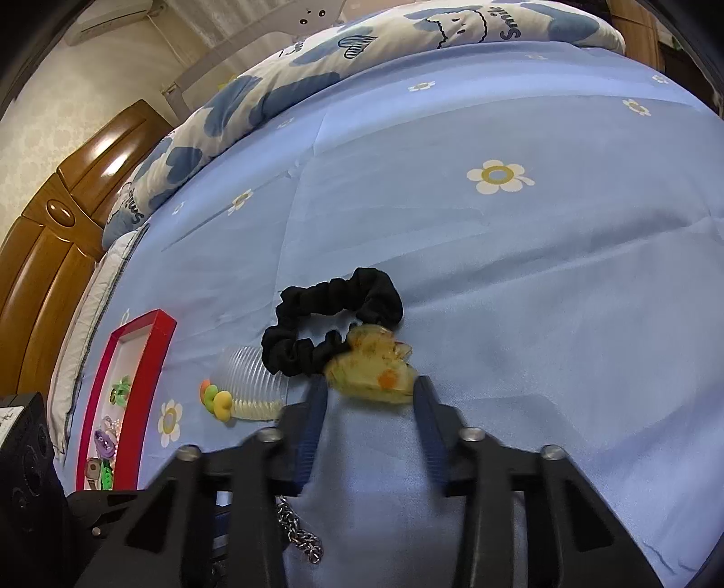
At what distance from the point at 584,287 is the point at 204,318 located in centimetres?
30.3

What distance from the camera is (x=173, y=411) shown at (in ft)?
0.636

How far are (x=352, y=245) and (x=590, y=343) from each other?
16.6 cm

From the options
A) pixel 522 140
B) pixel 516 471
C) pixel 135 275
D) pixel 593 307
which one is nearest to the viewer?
pixel 516 471

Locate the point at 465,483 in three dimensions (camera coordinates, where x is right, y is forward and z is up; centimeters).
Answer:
(2.7, 6.3, -4.7)

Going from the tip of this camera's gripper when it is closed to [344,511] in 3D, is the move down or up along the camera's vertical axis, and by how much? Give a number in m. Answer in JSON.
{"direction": "down", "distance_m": 0.060}

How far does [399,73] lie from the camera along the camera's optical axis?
0.438 meters

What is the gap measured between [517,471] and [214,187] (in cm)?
61.9

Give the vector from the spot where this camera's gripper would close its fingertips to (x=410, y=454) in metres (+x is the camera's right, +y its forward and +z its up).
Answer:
(0.018, -0.016, -0.029)

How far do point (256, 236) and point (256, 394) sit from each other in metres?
0.175

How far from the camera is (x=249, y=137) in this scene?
0.598m

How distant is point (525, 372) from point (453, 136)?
0.234 m

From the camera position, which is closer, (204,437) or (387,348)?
(387,348)

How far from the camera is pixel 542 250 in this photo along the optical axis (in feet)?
0.447

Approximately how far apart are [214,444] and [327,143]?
371 mm

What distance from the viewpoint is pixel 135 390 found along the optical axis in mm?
200

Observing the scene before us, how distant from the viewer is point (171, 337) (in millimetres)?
257

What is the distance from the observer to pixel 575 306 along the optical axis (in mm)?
113

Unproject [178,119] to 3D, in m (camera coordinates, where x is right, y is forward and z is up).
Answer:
(-1.153, 1.102, 1.168)

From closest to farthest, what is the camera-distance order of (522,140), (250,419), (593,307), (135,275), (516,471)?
1. (516,471)
2. (593,307)
3. (250,419)
4. (522,140)
5. (135,275)

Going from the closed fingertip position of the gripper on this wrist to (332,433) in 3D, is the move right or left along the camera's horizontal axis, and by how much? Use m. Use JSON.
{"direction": "left", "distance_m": 0.019}

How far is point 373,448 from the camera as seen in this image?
12.1 cm

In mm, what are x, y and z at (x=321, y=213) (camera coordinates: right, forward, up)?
(-42, 240, 88)

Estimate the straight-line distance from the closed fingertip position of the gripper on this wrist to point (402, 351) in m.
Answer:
0.023

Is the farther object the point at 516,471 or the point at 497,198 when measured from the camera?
the point at 497,198

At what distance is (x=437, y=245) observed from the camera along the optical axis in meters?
0.169

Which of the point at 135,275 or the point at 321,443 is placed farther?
the point at 135,275
